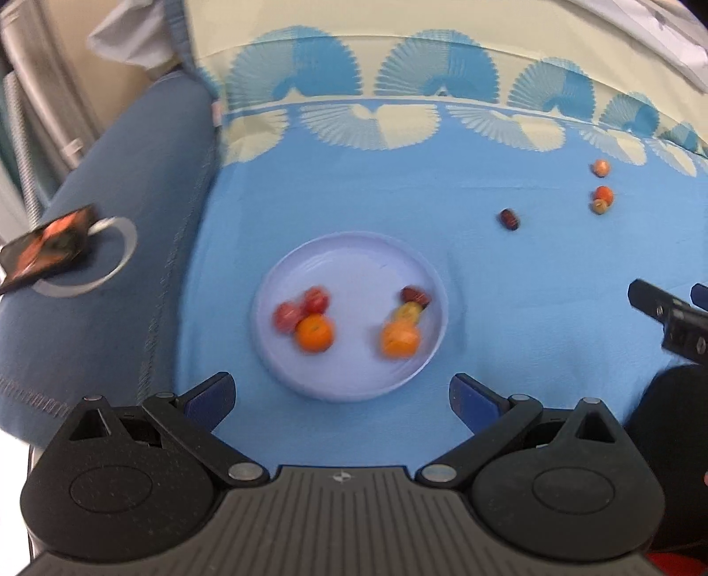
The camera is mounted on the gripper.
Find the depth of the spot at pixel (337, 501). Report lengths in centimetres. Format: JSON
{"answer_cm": 5.2}
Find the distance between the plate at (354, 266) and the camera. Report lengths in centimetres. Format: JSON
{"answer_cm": 39.3}
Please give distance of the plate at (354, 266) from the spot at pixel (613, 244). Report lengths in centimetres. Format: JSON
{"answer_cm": 42.4}
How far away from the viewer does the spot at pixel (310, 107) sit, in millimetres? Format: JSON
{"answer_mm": 588}
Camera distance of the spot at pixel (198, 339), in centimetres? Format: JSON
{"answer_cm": 34.5}
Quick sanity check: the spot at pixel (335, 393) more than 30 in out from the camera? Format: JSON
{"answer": false}
